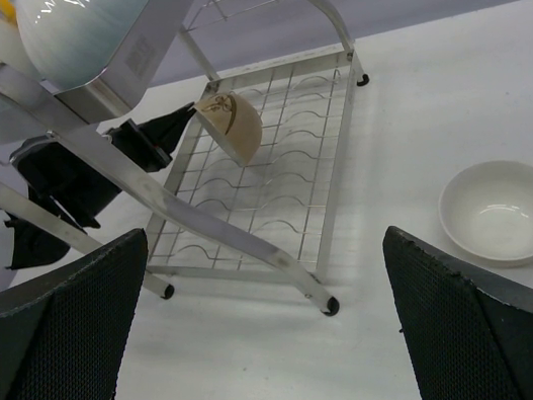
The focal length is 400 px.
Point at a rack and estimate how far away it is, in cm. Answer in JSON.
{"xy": [62, 115], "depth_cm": 24.9}
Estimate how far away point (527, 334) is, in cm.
6.6
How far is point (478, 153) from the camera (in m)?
0.502
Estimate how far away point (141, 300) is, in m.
0.616
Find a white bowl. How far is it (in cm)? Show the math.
Pixel: (502, 210)
Opposite edges: (486, 259), (520, 163)
Size in pixels = √((520 − 486)² + (259 − 163)²) = 102 px
Actual size ≈ 10.7 cm
Distance from the camera = focal length × actual size / size in pixels = 400 × 10.7 / 102 = 42.0 cm
